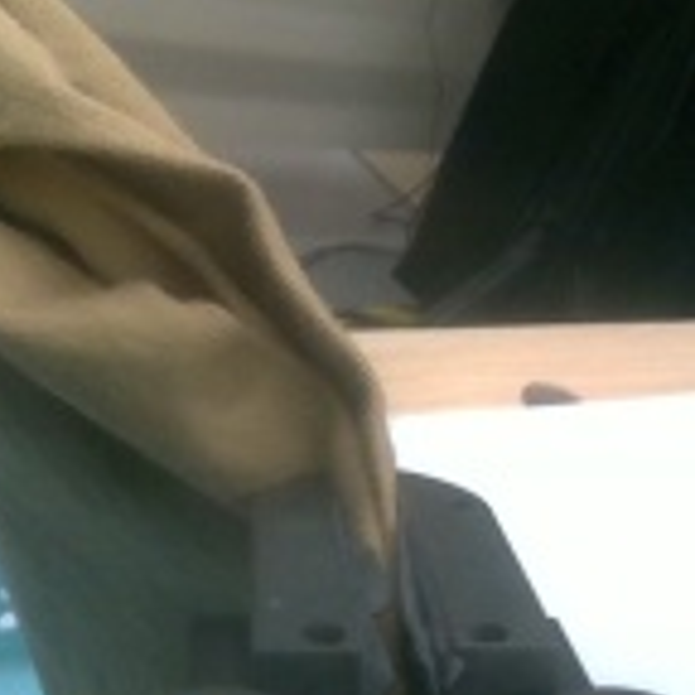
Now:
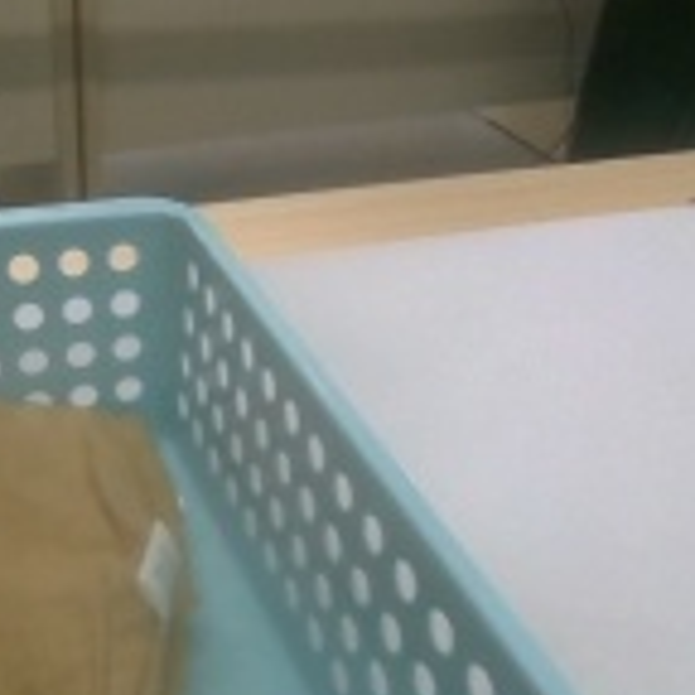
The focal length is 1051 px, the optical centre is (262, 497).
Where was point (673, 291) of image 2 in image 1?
[501, 511]
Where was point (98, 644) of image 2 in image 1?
out of view
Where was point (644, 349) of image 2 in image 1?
hidden
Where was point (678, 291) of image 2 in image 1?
[505, 511]
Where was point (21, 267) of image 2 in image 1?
out of view
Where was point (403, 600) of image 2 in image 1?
out of view
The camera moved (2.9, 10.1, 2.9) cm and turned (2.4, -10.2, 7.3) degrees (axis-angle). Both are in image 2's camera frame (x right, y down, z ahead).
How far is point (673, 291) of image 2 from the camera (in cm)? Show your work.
In image 1: (501, 511)
Lens distortion: small
Without the rotation = (501, 511) rotated by (-2.4, 10.2, -7.3) degrees = (711, 512)
Shift in y = 512 - 291 = 221 px
Pixels from centre = 512 - 497 = 15 px
Depth = (focal length * move down - pixels from centre * move ahead) / shift = (1051 * 10.1 - 15 * 2.9) / 221 = (10615.1 - 43.5) / 221 = 10571.6 / 221 = 47.8 cm
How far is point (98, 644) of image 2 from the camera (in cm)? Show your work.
In image 1: out of view, so can't triangulate
Depth ~ 25.0 cm
